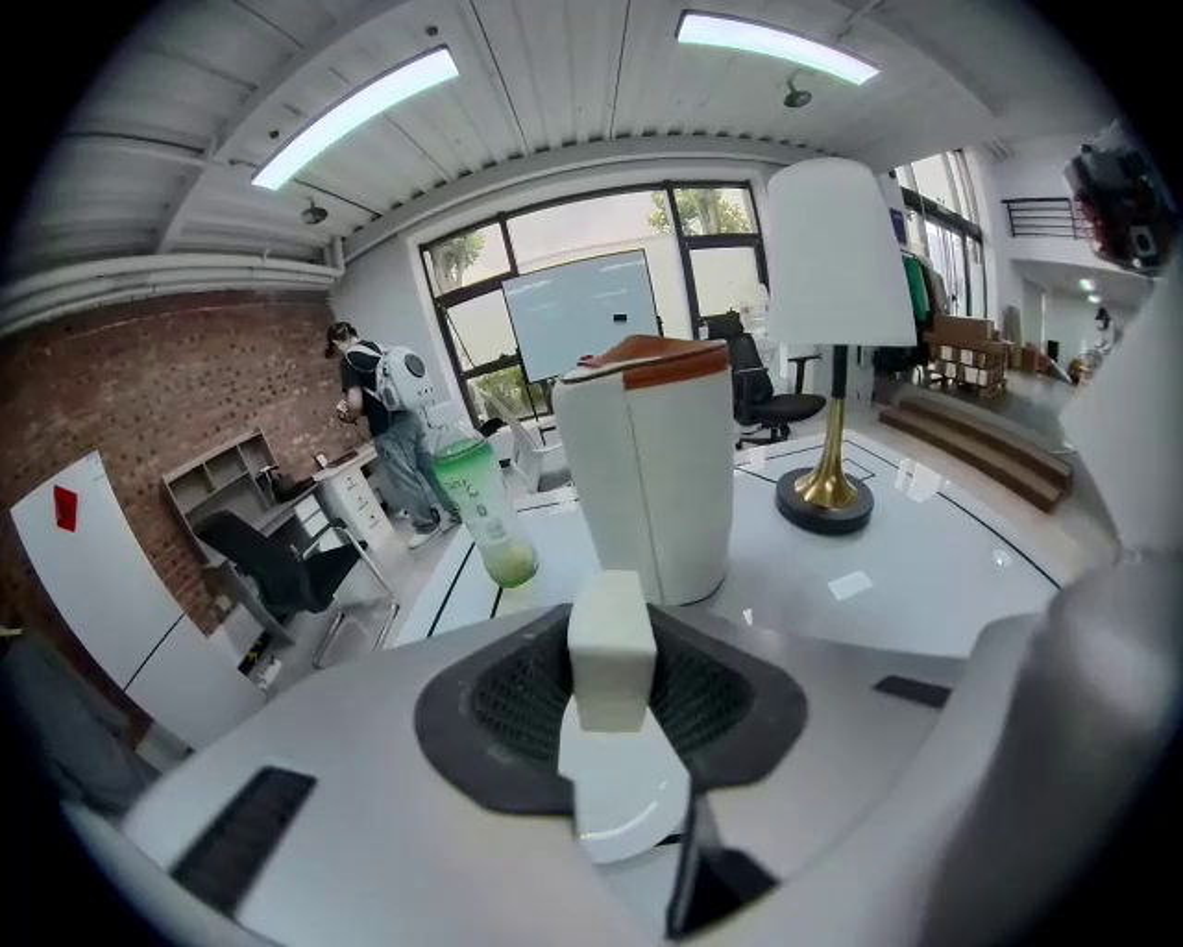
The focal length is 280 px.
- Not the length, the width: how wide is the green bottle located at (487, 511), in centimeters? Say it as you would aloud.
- five centimetres
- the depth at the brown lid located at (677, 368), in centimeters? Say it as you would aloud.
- sixteen centimetres
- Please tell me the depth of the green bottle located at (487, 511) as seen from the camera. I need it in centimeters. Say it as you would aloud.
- twenty-seven centimetres
